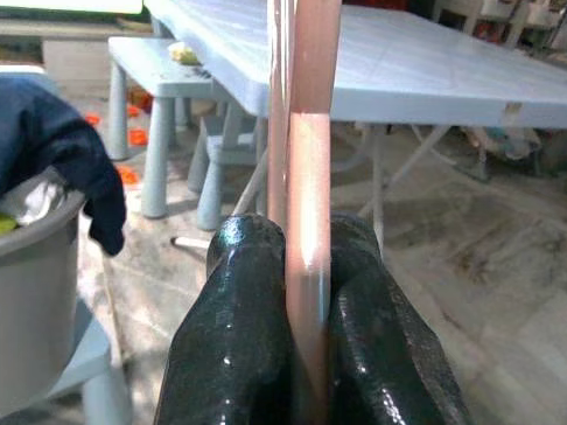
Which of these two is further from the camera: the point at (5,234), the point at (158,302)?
the point at (158,302)
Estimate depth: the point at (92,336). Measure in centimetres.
74.2 cm
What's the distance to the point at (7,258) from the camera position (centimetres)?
46.1 cm
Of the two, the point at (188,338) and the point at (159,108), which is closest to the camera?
the point at (188,338)
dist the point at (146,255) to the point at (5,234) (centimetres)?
93.3 cm
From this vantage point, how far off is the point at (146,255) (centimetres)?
136.8 cm
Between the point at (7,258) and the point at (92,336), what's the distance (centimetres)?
32.1 cm
